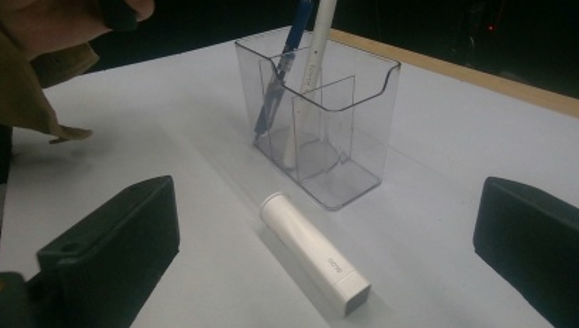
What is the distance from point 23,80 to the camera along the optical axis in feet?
0.85

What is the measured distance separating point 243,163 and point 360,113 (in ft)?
0.44

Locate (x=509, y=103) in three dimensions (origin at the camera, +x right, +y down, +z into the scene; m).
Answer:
(0.253, -0.070, 0.353)

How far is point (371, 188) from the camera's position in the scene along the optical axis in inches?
9.97

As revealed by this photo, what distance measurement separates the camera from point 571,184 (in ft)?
0.81

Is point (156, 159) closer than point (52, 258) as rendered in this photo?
No

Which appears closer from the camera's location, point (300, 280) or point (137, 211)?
point (137, 211)

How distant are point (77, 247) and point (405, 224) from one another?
0.21 metres

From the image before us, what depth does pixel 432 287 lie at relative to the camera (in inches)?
7.22

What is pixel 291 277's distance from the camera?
19.5 centimetres

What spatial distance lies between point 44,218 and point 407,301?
0.28 metres

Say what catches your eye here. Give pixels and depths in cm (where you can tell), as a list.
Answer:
- blue pen (284, 63): 24.6 cm
- white pen (318, 46): 24.8 cm
- white capped stick (313, 253): 18.4 cm
- clear divided holder (345, 124)

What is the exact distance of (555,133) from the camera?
0.988ft

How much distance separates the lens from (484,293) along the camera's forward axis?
179 mm

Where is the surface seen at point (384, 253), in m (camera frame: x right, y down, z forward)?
(0.063, 0.059, 0.205)

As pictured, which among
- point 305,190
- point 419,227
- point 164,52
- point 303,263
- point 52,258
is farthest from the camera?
point 164,52

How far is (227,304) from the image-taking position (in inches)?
7.22

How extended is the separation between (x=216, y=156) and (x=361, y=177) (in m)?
0.15
